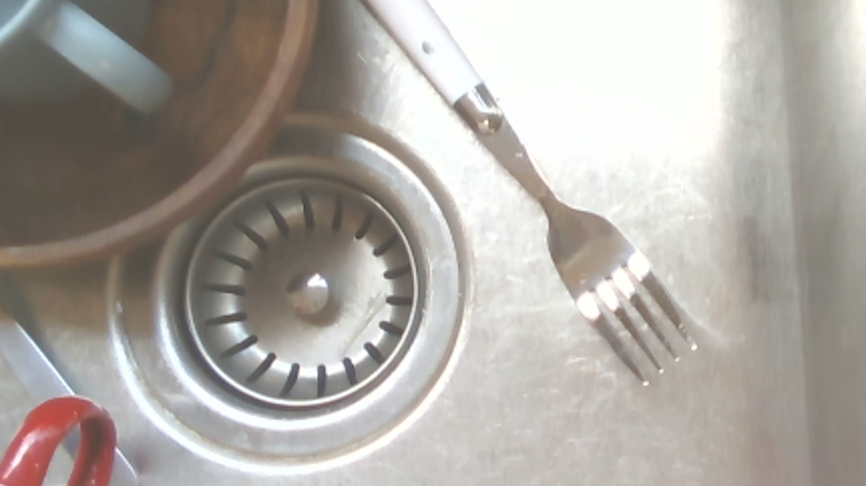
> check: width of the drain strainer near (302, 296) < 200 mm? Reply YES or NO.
YES
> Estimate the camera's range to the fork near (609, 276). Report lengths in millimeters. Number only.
409
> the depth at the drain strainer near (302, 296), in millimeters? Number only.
415
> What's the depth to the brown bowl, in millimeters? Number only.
402
